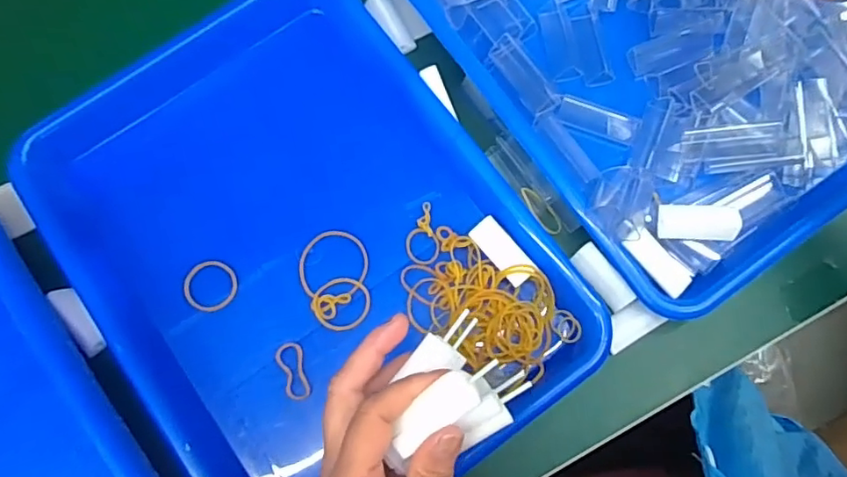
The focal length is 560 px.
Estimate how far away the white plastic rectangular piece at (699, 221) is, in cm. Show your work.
Edges: (656, 221), (743, 224)
True span ≈ 5.3 cm
Apparent span = √((743 − 656)² + (224 − 221)²) = 87 px
Distance = focal length × true span / apparent span = 560 × 5.3 / 87 = 34.1 cm
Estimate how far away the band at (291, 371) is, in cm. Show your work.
Edges: (286, 342), (298, 401)
True span ≈ 3.7 cm
Apparent span = √((298 − 286)² + (401 − 342)²) = 60 px
Distance = focal length × true span / apparent span = 560 × 3.7 / 60 = 34.5 cm
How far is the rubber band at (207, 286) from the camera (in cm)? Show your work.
Edges: (182, 286), (239, 286)
True span ≈ 3.7 cm
Apparent span = 239 − 182 = 57 px
Distance = focal length × true span / apparent span = 560 × 3.7 / 57 = 36.4 cm
